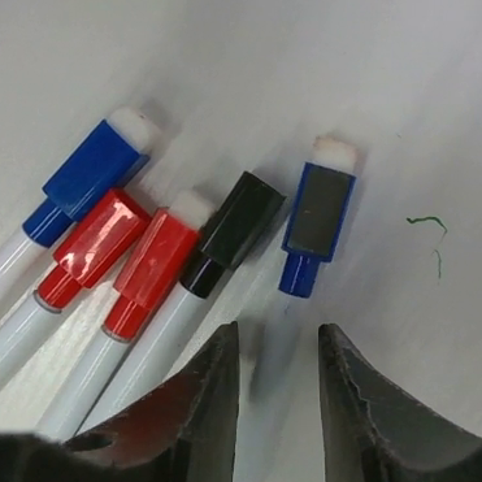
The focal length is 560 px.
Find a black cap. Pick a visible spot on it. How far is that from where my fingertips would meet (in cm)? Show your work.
Where the fingertips would meet: at (278, 335), depth: about 15.0 cm
Black cap: at (243, 217), depth: about 13.8 cm
Forward = object depth - fingertip depth = 13.8 - 15.0 = -1.2 cm
Right of the fingertips: about -0.8 cm
Down from the fingertips: about -3.0 cm
Distance = sqrt(forward^2 + right^2 + down^2) = sqrt((-1.2)^2 + (-0.8)^2 + (-3.0)^2) = 3.3 cm
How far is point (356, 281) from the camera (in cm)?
15.1
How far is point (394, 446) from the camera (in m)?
0.071
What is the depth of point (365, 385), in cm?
10.0
